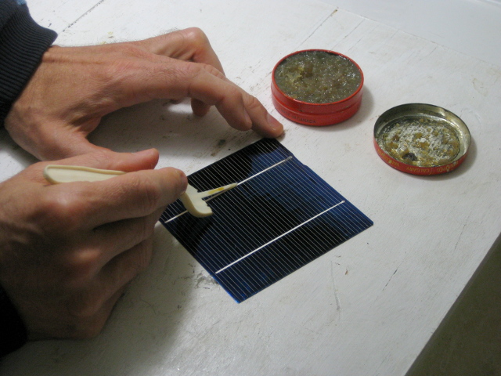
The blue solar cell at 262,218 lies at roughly 0.493 m from the camera.
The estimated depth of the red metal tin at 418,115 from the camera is 0.544 m.
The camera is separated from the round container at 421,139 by 0.528 m.
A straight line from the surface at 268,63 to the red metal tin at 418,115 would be 0.144 m long.
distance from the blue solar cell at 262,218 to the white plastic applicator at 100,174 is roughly 0.127 m
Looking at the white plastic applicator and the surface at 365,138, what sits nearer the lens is the white plastic applicator.
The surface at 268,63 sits 0.603 m from the camera.
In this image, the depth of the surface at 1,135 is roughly 0.552 m.
